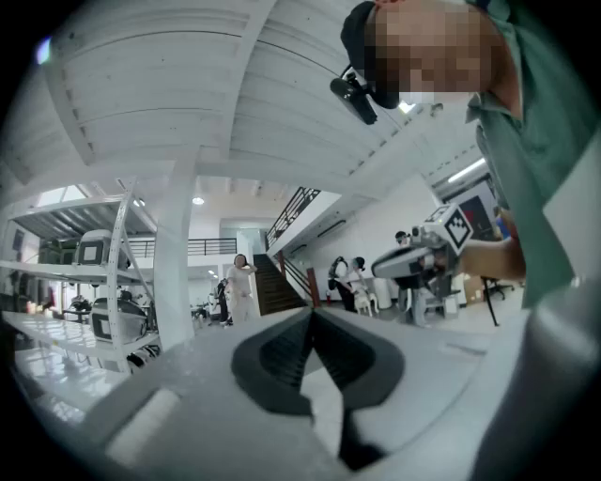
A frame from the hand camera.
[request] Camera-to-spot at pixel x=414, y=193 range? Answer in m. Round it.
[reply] 2.5
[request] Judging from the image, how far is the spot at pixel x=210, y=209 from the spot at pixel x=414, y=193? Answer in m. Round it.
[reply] 7.4
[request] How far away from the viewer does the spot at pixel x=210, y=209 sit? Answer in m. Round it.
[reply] 5.7
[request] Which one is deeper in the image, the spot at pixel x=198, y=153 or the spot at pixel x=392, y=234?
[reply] spot at pixel x=392, y=234
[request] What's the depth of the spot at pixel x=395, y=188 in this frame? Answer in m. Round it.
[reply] 2.9
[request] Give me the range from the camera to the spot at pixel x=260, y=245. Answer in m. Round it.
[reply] 6.6
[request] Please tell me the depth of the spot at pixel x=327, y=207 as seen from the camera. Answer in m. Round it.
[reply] 3.1
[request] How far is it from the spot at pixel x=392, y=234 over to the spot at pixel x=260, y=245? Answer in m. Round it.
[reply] 5.6
